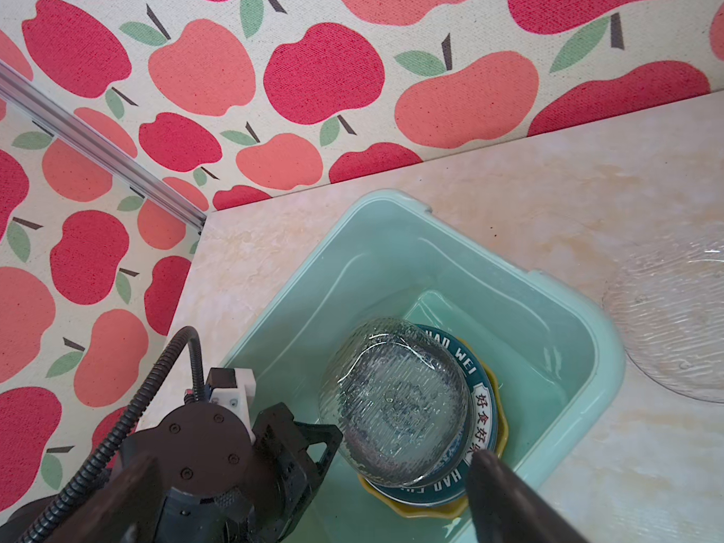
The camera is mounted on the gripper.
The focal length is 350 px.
[INFO] the mint-green plastic bin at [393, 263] horizontal offset from tool tip (cm; use signs: + is right): 10.3
